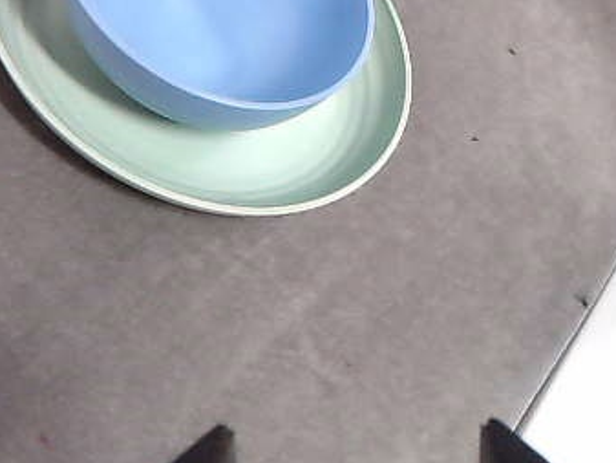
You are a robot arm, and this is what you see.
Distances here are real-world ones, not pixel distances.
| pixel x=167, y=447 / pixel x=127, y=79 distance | 14.3cm |
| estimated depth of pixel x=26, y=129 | 34.7cm |
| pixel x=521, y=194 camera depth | 45.4cm |
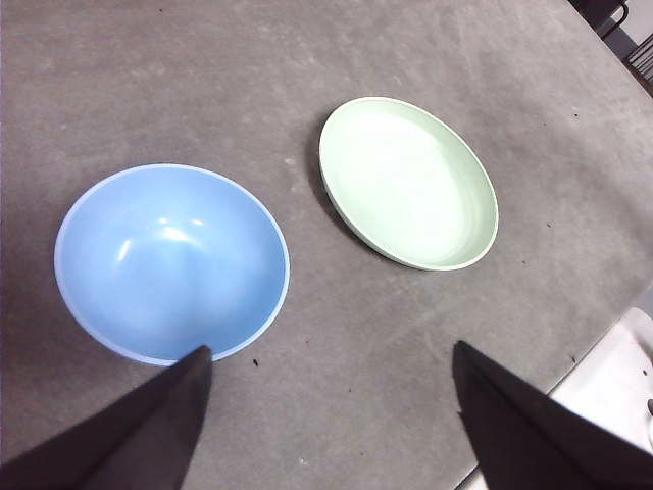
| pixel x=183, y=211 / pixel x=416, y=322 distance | 21.5cm |
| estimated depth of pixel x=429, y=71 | 59.8cm |
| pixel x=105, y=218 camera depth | 29.7cm |
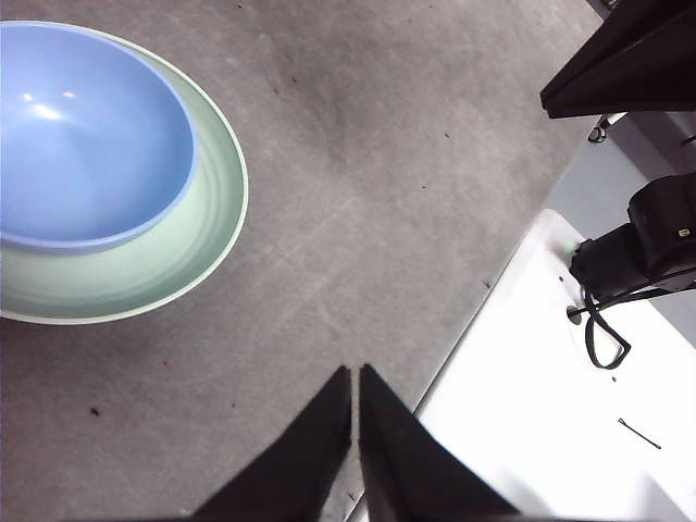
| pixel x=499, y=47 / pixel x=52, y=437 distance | 61.6cm |
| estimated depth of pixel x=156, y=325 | 30.0cm |
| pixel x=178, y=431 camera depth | 28.2cm |
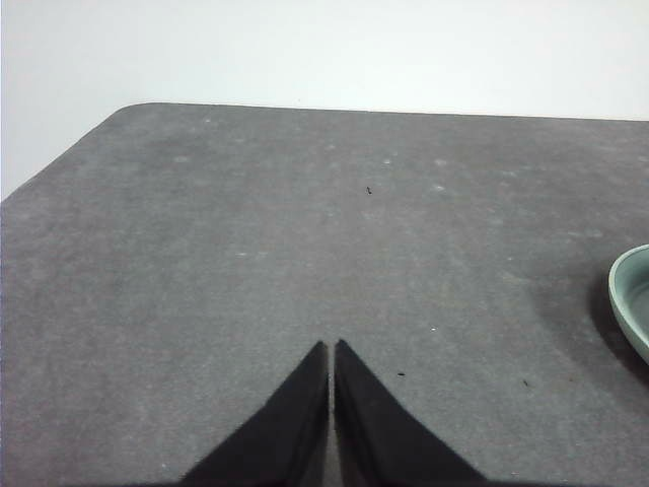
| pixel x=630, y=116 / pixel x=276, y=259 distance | 65.6cm |
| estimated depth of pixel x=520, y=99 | 70.1cm |
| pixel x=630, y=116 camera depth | 72.1cm |
